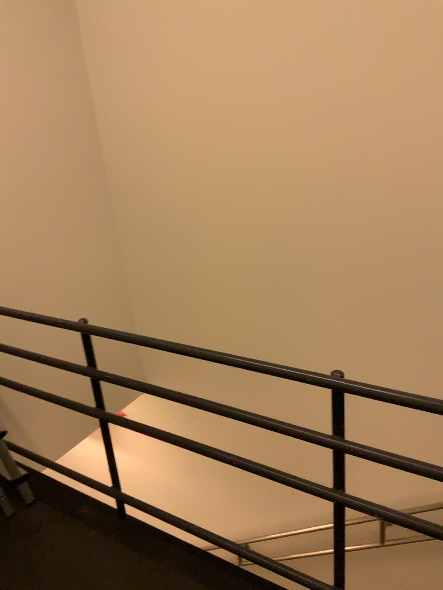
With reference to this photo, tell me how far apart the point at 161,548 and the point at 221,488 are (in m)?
1.78

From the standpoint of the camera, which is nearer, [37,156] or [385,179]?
[385,179]

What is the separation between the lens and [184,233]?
291cm

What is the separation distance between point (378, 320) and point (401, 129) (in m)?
0.91

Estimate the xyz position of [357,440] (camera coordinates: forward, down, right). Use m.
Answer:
(2.73, 0.84, 0.76)

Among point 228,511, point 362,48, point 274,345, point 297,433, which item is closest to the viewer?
point 297,433

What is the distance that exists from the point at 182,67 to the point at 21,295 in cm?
148

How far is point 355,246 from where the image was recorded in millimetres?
2371

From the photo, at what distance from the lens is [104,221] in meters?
3.13

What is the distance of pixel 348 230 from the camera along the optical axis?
2.36 m

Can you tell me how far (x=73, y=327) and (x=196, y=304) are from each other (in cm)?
145

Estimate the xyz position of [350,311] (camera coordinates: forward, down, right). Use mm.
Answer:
(2506, 116, 666)

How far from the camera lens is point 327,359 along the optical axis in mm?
2666

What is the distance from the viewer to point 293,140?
92.4 inches

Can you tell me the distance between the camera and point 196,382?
3.29 metres

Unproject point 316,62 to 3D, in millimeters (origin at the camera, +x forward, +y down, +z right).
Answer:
(2160, -998, 421)

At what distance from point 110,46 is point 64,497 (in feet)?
7.71

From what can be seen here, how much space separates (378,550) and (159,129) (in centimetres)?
291

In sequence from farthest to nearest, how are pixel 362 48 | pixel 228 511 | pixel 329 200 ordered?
1. pixel 228 511
2. pixel 329 200
3. pixel 362 48

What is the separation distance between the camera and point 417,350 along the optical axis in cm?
236

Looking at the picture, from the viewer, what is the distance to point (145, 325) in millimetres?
3311

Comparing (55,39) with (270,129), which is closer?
(270,129)

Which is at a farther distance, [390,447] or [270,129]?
[390,447]
